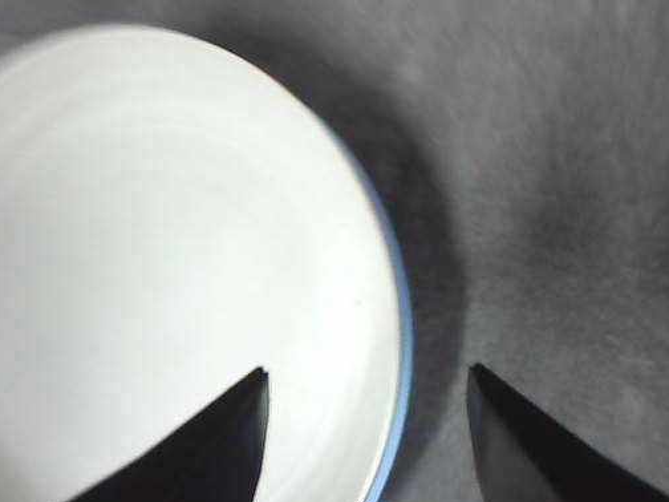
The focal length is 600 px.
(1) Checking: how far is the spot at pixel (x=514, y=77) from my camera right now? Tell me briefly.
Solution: Around 196mm.
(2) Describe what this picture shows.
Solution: A white plate with a blue outer edge sits on a mottled grey surface, with two dark gripper fingers reaching in from the bottom of the view.
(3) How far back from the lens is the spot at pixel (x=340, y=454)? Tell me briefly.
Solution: The spot at pixel (x=340, y=454) sits about 192mm away.
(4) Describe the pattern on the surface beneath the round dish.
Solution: It has a mottled, cloudy pattern in shades of grey.
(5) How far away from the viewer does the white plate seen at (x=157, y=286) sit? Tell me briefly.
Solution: 231mm, roughly.
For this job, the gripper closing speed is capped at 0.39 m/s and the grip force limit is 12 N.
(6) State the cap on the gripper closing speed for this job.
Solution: The gripper closing speed is capped at 0.39 m/s.
